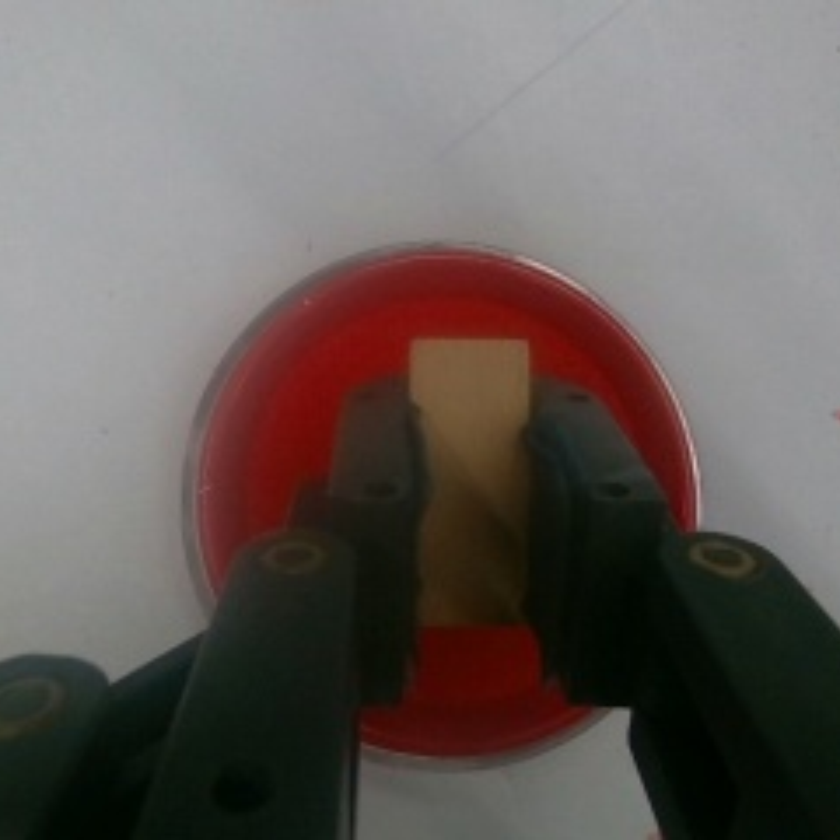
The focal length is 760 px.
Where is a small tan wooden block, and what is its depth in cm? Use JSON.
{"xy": [467, 372], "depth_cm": 9.6}
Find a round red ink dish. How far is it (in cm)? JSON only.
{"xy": [404, 292], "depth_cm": 11.8}
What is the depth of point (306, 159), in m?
0.13
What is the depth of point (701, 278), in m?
0.14
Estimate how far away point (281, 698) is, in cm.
5.7
